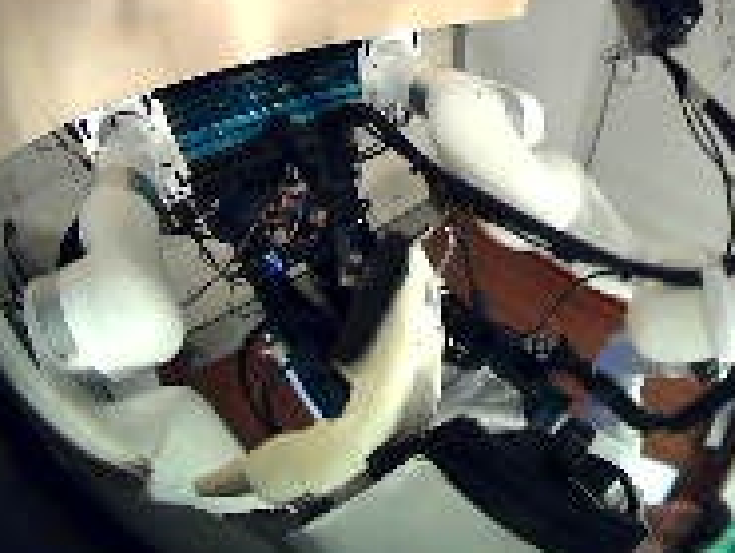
- What is the depth value of the point at 597,53?
- 24.5 inches
- Is the camera more than 13 inches away from the point at 681,145?
- yes
- Which one is closer up, the point at 685,192 or the point at 574,320?
- the point at 685,192
- Measure the point at 490,145 to the point at 347,153, straight line.
- 14.4 inches
- What distance is the point at 490,145 from the camera at?
- 10.6 inches
